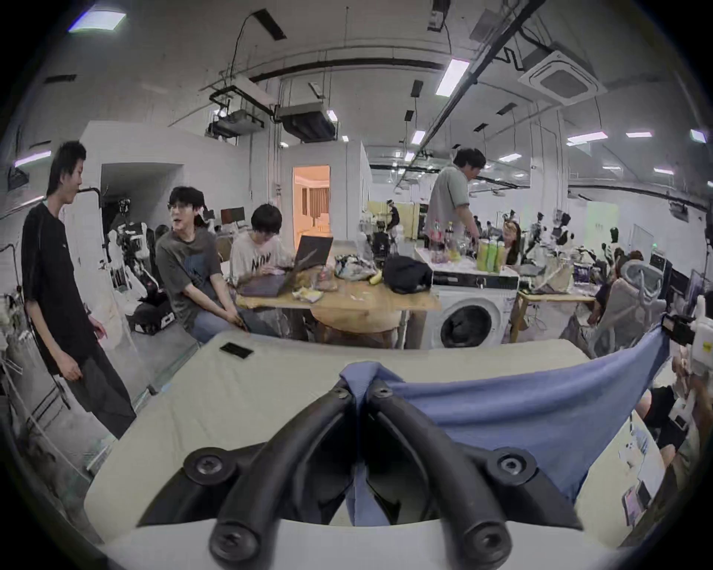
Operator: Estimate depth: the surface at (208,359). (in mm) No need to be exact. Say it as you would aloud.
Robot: Seven hundred eleven millimetres.
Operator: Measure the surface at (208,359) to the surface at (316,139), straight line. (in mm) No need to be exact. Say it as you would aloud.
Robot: Five thousand nine hundred nine millimetres.
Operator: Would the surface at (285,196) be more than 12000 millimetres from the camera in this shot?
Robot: No.
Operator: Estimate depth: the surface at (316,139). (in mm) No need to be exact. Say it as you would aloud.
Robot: Four thousand seven hundred seventy millimetres.
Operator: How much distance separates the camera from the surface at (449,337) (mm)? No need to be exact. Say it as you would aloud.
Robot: One thousand two hundred thirty-seven millimetres.
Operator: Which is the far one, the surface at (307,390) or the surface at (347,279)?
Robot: The surface at (347,279).
